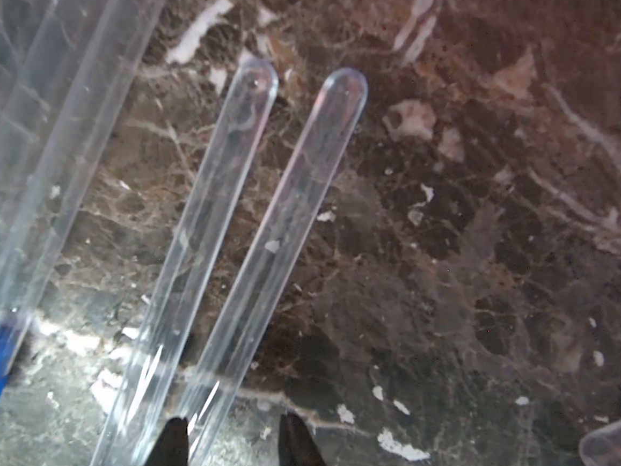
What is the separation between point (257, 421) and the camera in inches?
4.75

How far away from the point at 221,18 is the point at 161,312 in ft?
0.292

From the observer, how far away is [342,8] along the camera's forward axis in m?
0.118

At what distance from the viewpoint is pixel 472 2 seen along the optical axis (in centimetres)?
12.9

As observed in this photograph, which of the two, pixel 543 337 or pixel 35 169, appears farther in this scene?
pixel 543 337

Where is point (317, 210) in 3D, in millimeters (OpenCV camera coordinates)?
(1, -7, 120)

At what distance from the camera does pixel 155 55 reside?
10.4 cm

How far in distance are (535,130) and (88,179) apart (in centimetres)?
14.5

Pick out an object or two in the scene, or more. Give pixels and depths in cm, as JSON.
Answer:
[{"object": "marble desk", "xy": [499, 232], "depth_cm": 13.7}]

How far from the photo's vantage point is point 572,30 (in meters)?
0.138

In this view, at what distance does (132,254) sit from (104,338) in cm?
2.8

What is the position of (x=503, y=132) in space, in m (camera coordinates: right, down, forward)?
(0.060, -0.030, 0.135)

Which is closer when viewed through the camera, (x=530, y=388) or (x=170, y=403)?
(x=170, y=403)

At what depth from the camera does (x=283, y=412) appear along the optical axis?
0.123 m

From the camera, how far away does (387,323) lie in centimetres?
13.0

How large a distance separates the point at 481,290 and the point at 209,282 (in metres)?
0.091

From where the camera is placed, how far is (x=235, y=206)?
113mm

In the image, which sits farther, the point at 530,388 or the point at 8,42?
the point at 530,388
